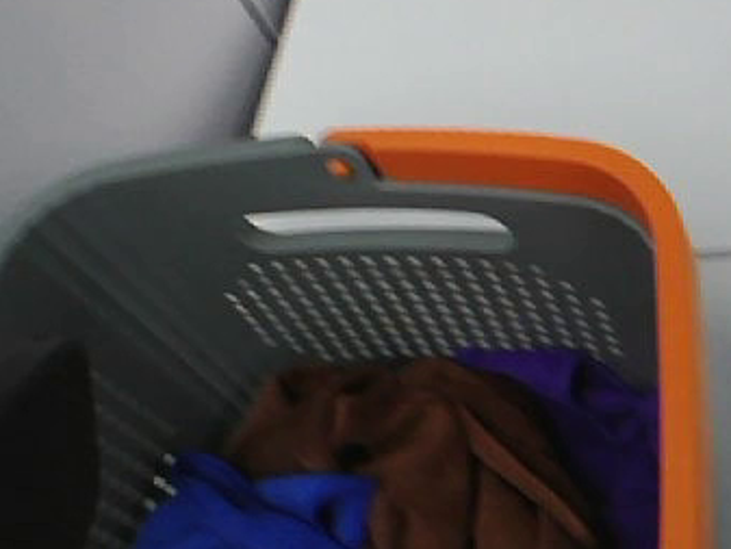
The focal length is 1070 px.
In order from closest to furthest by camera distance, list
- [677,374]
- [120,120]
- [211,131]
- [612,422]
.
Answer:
[677,374] → [612,422] → [120,120] → [211,131]

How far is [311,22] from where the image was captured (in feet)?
2.353

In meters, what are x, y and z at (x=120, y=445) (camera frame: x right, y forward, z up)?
(-0.104, 0.484, -0.072)

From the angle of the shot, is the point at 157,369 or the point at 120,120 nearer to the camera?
the point at 157,369

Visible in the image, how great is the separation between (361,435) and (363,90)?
284 millimetres

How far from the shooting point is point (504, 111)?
61.3 centimetres

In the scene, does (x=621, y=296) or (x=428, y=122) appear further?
(x=428, y=122)

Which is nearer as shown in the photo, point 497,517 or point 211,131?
point 497,517

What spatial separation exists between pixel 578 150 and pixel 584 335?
12.5cm

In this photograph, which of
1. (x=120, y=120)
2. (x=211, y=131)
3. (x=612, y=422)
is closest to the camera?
(x=612, y=422)

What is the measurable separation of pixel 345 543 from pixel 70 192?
175 millimetres

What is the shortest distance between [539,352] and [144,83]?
28.3cm

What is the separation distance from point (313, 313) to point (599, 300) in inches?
5.40

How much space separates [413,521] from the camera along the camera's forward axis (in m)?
0.428

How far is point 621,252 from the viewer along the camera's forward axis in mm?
374

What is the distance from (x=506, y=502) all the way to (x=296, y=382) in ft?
0.430

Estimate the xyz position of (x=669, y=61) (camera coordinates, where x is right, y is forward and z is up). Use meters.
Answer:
(0.172, 0.587, 0.119)

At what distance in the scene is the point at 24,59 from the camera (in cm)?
52.3

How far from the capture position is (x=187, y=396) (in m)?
0.517

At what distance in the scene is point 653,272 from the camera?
0.365m

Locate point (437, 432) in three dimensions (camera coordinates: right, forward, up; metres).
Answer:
(0.029, 0.437, -0.062)

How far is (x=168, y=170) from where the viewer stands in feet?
1.336

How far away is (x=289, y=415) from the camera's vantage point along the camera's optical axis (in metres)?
0.488
